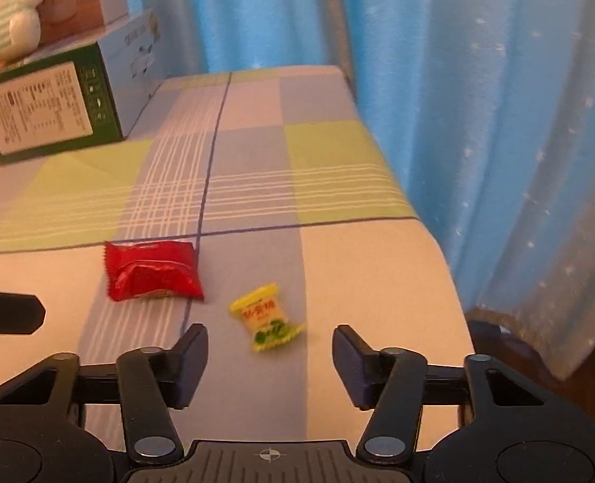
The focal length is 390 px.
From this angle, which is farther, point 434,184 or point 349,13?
point 434,184

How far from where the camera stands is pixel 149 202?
0.327 meters

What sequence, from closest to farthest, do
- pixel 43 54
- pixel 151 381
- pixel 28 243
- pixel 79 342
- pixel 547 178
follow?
pixel 151 381, pixel 79 342, pixel 28 243, pixel 43 54, pixel 547 178

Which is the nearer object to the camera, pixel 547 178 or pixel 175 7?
pixel 175 7

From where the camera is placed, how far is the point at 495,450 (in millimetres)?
53

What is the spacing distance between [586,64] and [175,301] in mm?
738

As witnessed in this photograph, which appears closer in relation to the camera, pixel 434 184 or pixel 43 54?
pixel 43 54

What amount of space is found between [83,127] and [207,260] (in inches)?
10.67

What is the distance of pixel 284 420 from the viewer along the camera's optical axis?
186mm

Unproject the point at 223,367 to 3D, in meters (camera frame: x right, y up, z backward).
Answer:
(-0.041, -0.071, -0.211)

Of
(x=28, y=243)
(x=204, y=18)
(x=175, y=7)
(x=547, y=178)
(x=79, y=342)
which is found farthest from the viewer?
(x=547, y=178)

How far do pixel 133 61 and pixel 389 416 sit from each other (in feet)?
1.700

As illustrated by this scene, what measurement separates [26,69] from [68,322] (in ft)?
1.040

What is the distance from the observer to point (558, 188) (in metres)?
0.693

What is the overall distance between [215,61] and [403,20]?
345 mm

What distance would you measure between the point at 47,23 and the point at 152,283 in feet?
1.522

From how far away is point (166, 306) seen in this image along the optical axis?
244 mm

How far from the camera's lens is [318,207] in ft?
1.014

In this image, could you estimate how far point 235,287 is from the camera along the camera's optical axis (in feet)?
0.830

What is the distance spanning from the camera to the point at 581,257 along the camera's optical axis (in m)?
0.752

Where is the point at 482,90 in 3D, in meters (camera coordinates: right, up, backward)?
(0.309, 0.246, -0.565)

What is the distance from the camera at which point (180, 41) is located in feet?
1.922

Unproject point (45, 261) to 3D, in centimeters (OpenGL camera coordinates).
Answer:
(-20.7, -1.7, -27.8)
